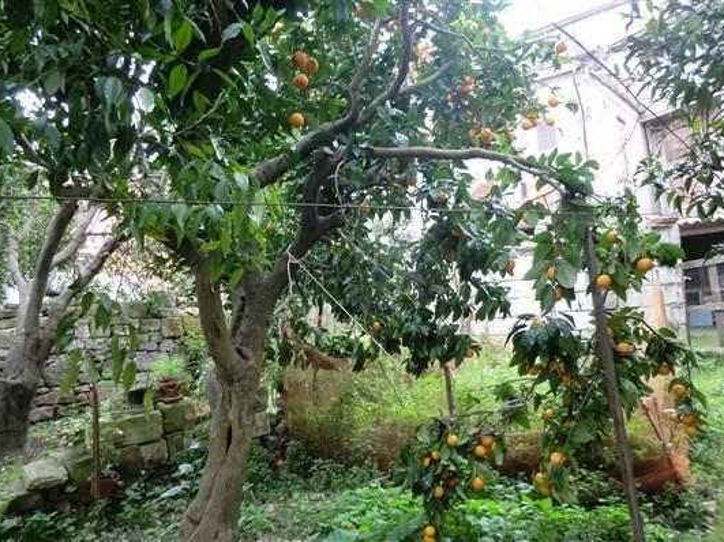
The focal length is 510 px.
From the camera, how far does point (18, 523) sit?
130 inches

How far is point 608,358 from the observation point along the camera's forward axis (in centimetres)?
161

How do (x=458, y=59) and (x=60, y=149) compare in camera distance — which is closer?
(x=60, y=149)

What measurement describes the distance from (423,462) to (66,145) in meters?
1.70

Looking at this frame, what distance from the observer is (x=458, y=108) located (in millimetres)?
2623

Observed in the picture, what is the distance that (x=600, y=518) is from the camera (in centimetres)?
275

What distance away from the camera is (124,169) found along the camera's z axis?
4.02 ft

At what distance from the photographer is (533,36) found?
8.26 ft

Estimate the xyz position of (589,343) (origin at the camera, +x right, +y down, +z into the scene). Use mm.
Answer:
(821, 263, 1814)

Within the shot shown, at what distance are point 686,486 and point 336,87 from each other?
11.4 ft

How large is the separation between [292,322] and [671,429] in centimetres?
289

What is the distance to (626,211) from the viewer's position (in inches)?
62.3

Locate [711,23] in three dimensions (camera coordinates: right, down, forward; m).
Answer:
(1.24, -0.88, 1.78)

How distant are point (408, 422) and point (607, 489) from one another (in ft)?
5.09

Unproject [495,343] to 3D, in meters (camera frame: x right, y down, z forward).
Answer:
(1.68, 0.92, 6.36)

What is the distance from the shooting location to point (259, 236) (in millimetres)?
1209

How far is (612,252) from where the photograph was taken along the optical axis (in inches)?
64.4

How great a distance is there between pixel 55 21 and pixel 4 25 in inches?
13.3

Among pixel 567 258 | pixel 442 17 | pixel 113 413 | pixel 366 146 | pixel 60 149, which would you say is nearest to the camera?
pixel 60 149

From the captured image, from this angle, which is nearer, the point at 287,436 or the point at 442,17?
the point at 442,17

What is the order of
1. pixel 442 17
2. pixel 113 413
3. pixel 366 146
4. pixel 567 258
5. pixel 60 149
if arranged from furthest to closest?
pixel 113 413 > pixel 442 17 > pixel 366 146 > pixel 567 258 > pixel 60 149

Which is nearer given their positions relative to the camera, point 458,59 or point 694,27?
point 694,27

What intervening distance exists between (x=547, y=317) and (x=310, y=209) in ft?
3.80
